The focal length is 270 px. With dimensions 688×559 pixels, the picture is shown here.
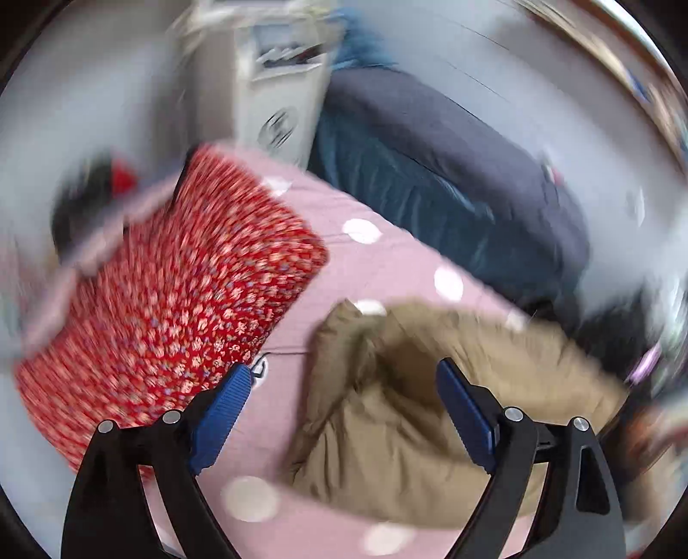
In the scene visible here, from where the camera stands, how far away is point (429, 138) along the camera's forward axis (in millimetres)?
850

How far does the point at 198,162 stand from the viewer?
1.020 ft

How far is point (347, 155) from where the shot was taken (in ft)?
3.78

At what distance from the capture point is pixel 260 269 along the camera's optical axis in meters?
0.30

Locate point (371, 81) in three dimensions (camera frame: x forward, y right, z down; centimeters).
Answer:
(101.6, 13.2, -100.5)

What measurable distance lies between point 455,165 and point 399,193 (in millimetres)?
302

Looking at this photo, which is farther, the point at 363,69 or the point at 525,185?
the point at 363,69

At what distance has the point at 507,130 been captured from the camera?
44.85 inches

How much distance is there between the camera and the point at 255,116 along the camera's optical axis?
0.67 m

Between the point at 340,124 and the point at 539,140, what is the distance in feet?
3.71

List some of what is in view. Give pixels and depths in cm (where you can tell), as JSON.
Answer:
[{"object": "red flowered cloth", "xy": [185, 296], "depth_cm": 26.3}, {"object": "tan padded jacket", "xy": [400, 412]}]

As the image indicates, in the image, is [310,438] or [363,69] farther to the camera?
[363,69]

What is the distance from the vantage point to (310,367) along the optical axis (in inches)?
13.35

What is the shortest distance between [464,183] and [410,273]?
599 mm

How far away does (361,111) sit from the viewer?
95.7 cm

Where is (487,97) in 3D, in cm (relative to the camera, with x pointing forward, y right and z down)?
(109.9, 84.2, -111.3)

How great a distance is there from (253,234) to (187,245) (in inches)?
3.39

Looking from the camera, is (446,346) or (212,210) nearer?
(446,346)
